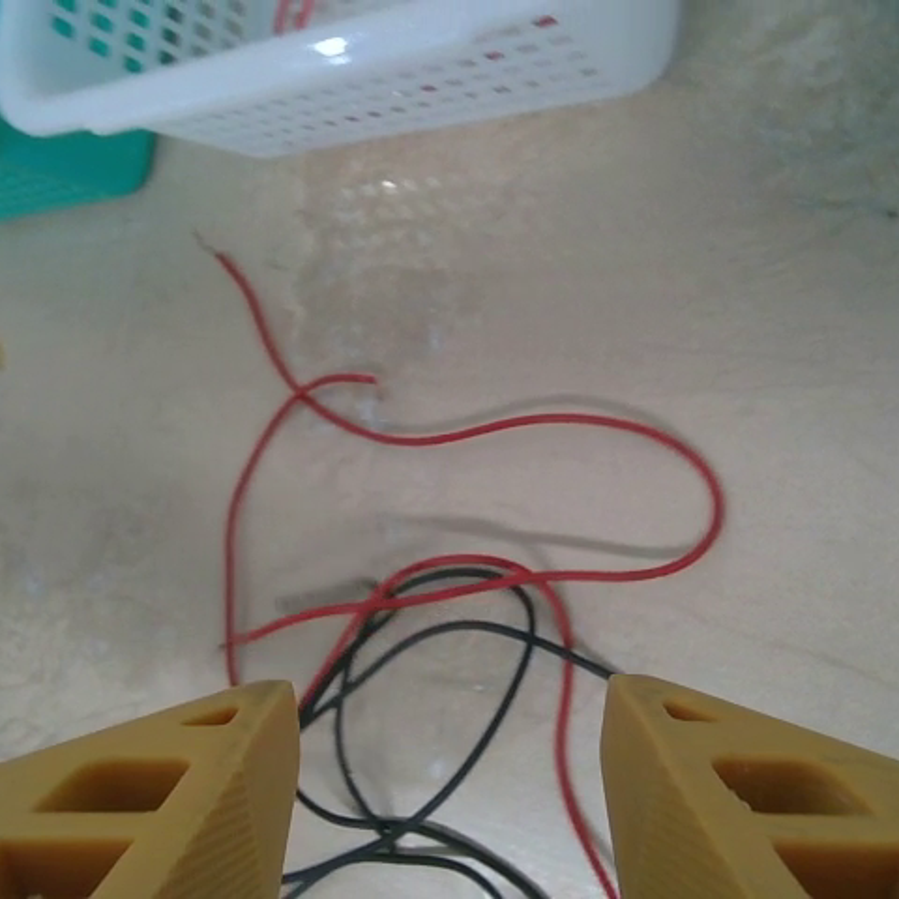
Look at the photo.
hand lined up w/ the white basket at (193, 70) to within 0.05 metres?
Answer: no
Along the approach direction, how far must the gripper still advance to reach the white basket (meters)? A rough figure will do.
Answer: 0.18 metres
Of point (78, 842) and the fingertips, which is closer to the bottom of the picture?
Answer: point (78, 842)
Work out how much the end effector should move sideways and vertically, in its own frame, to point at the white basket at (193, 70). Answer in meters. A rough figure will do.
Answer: left by 0.08 metres; up by 0.07 metres
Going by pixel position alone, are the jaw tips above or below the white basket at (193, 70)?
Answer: below
